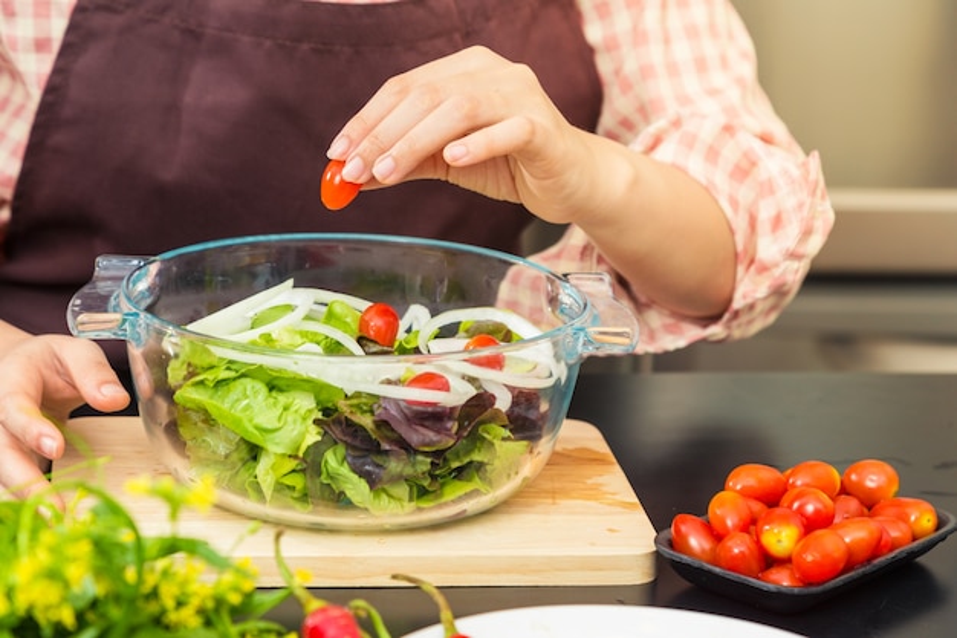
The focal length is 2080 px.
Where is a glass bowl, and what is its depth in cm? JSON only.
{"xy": [338, 390], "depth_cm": 99.8}
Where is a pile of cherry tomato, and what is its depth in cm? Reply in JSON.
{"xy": [803, 520], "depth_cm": 100.5}
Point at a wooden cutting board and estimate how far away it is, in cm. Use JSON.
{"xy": [453, 554], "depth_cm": 101.5}
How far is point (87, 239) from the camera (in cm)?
135.3
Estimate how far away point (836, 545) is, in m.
0.962
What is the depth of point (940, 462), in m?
1.182
